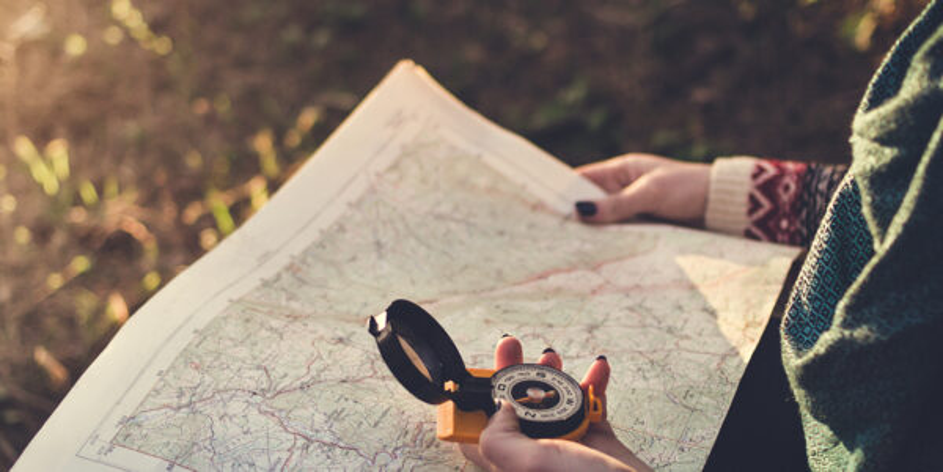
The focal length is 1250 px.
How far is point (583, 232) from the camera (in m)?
0.752
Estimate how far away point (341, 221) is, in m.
0.728
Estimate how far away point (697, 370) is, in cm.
63.5
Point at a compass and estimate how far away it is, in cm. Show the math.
Location: (477, 386)
Edges: (368, 329), (587, 427)
Span in pixels = √((587 − 368)² + (427 − 329)²) = 240 px
True span ≈ 11.0 cm
Distance = focal length × true span ÷ span in pixels = 1250 × 11.0 ÷ 240 = 57.3 cm
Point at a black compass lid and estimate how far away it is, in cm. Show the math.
Location: (426, 357)
Edges: (381, 313), (489, 413)
Span in pixels = √((489 − 381)² + (413 − 313)²) = 147 px
True span ≈ 6.8 cm
Distance = focal length × true span ÷ span in pixels = 1250 × 6.8 ÷ 147 = 57.8 cm
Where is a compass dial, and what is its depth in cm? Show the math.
Location: (539, 394)
Edges: (492, 378), (582, 408)
Span in pixels = √((582 − 492)² + (408 − 378)²) = 95 px
True span ≈ 4.4 cm
Distance = focal length × true span ÷ span in pixels = 1250 × 4.4 ÷ 95 = 57.9 cm
